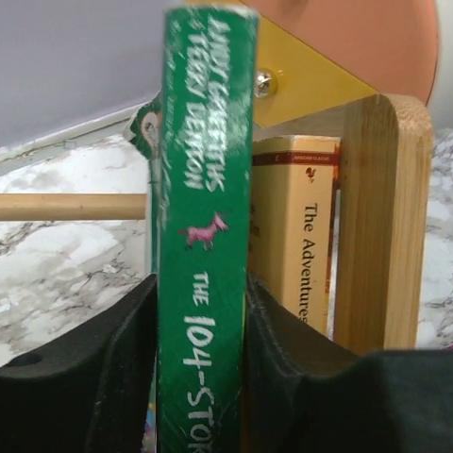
Tell me if the tool tip is pointed at the green book at x=210, y=30 with no more than 3.4 cm of miss. Write 1 for yes and 0 for no.
0
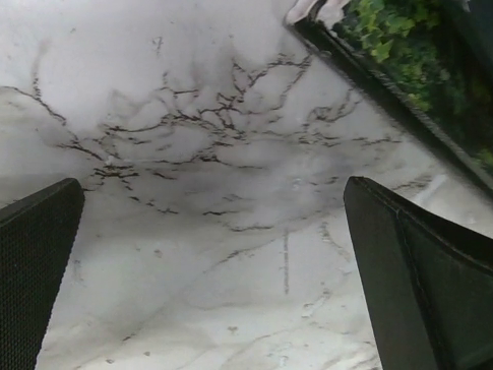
Tell me if the tool tip is pointed at the dark green book at x=368, y=16 with no more than 3 cm of miss. Write 1 for yes and 0 for no.
0
